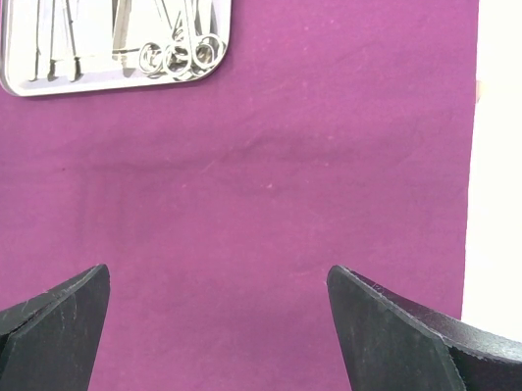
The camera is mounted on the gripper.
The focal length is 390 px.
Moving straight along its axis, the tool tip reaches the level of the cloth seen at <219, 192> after 0.14 meters.
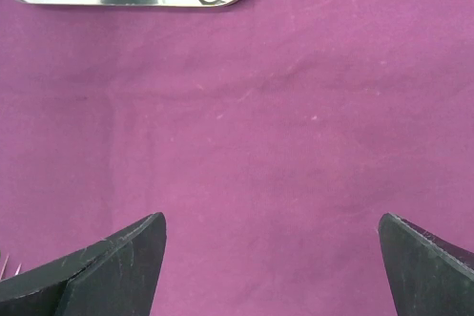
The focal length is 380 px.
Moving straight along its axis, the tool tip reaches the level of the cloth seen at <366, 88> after 0.12 meters.
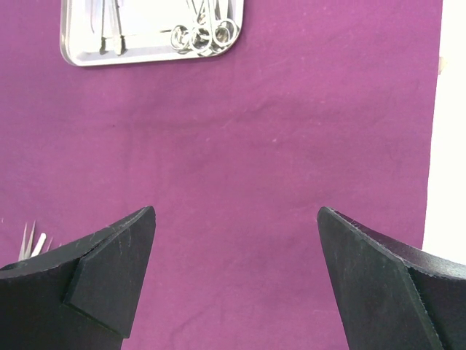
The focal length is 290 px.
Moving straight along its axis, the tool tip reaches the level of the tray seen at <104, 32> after 0.28 meters.
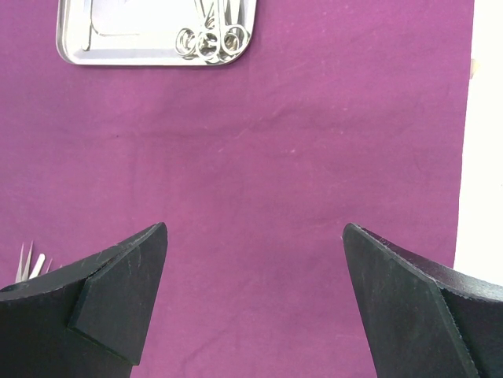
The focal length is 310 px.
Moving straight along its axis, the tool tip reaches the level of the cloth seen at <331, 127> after 0.14 meters.
